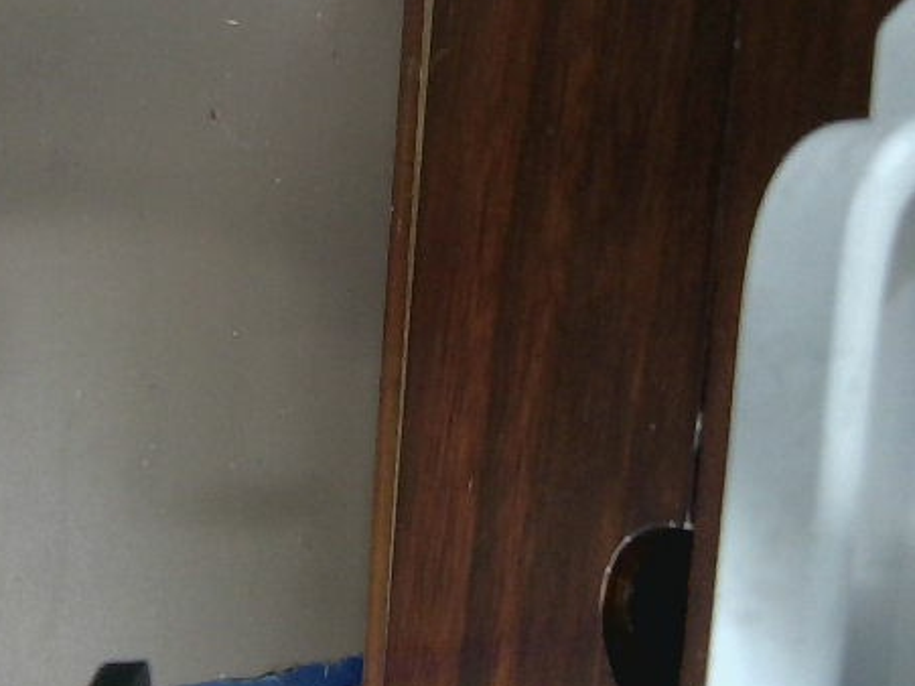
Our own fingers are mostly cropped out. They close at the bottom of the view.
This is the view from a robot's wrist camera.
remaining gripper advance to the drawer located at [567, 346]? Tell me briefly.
Around 38 millimetres forward.

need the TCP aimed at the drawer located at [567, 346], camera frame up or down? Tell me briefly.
Up, as the camera sees it.

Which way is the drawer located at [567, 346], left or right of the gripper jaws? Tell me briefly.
Right.

